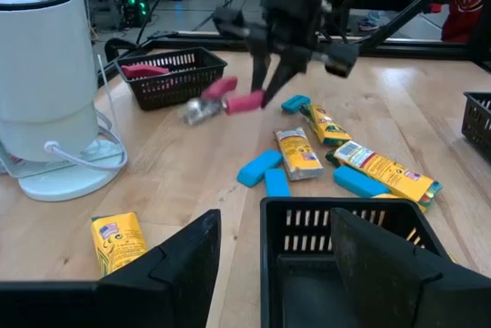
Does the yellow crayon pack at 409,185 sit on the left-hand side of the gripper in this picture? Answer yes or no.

no

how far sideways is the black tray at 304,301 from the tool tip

right by 32 mm

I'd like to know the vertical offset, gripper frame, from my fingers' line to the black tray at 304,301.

down by 110 mm

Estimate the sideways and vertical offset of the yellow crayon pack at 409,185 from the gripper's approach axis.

right by 152 mm, down by 62 mm

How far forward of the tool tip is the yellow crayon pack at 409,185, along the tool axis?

around 173 mm

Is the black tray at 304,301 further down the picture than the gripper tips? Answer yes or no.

yes

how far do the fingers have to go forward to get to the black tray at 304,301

around 73 mm

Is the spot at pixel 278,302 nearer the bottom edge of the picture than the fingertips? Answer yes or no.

yes

